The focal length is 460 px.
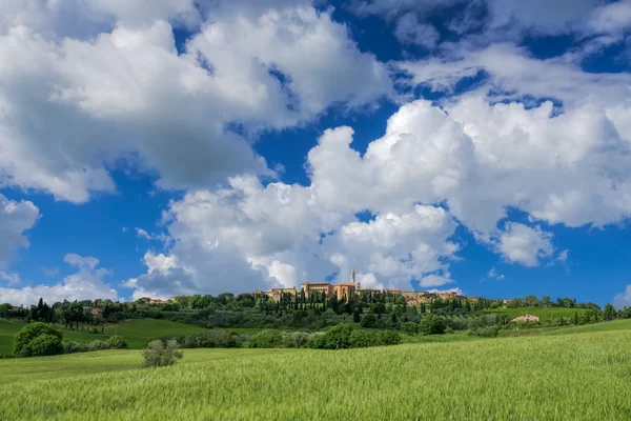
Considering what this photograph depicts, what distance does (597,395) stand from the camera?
1159cm

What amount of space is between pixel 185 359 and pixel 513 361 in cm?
4641

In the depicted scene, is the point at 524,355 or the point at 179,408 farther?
the point at 524,355

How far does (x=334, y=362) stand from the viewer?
2128 cm

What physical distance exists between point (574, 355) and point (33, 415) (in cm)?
2374

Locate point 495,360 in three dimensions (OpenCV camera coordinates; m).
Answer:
(8.51, 7.07, 21.70)

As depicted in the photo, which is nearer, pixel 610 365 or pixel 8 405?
pixel 8 405

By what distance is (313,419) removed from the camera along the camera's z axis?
8.15 metres

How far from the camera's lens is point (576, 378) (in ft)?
49.6

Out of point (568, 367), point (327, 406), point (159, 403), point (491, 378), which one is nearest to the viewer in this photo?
point (327, 406)

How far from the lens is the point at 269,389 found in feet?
45.1

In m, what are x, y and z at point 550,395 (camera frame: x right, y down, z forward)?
(6.10, 4.79, 11.95)

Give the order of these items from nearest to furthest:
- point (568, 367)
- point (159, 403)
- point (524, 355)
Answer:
point (159, 403) → point (568, 367) → point (524, 355)

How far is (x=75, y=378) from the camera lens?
18047 millimetres

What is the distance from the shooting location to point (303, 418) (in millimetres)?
8320

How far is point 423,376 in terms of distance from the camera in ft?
52.3

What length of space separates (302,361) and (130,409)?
13.0 metres

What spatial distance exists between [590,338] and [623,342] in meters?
6.26

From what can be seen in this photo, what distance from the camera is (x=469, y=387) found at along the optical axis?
12.7 m

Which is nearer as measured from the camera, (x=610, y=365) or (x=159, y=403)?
(x=159, y=403)

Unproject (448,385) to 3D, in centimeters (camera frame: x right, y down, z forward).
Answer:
(380, 500, 1315)

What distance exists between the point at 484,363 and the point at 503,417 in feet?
40.6

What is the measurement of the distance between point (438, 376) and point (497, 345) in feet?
58.0
